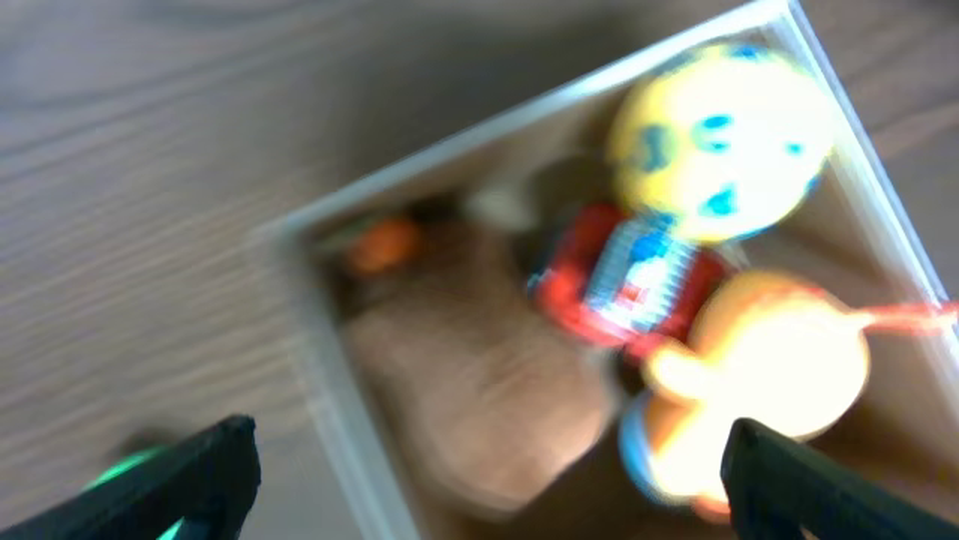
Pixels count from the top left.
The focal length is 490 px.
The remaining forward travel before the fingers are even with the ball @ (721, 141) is 8 centimeters.
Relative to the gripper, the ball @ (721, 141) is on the right.
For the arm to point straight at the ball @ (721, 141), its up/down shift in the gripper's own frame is 4 centimeters up.
